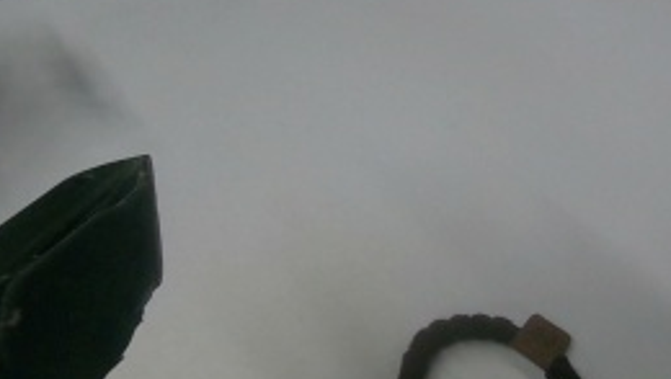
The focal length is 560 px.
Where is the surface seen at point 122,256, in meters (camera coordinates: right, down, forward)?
(-0.028, 0.009, 0.078)

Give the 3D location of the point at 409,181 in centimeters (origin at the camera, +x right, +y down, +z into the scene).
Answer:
(3.2, -0.4, 24.2)

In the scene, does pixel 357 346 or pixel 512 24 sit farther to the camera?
pixel 512 24

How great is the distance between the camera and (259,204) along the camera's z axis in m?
0.25

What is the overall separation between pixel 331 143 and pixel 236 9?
0.15m

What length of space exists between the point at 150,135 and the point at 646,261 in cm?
23.5

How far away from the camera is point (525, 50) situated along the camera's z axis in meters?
0.28

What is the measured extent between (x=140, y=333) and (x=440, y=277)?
11.4 centimetres

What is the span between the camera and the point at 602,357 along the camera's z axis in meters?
0.18

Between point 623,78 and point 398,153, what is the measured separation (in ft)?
0.38

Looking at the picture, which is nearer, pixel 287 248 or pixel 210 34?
pixel 287 248

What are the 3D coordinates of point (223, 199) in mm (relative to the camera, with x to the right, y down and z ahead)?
(-50, 4, 256)

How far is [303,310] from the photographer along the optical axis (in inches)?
8.39

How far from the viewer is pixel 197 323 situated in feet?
0.72

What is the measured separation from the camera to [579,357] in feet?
0.60

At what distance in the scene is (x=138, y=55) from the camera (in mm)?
347

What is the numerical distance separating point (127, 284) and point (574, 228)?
17.8 centimetres

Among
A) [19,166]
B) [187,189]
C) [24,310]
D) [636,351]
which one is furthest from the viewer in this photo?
[19,166]

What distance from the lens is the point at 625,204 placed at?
0.21 meters

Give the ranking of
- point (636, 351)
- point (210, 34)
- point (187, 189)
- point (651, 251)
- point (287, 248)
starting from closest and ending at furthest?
point (636, 351) → point (651, 251) → point (287, 248) → point (187, 189) → point (210, 34)

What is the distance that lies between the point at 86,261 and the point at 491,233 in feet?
0.57

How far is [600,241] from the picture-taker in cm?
20.6

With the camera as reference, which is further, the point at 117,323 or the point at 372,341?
the point at 372,341
